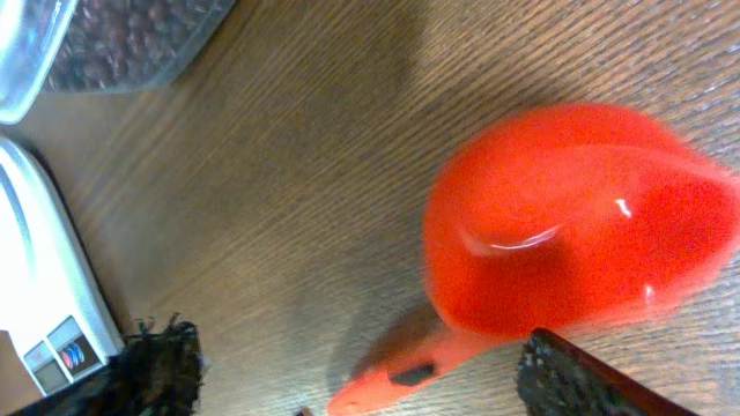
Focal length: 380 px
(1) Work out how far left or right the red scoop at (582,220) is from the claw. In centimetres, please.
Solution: Right 6 centimetres.
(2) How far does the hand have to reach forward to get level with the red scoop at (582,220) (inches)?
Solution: About 1 inch.
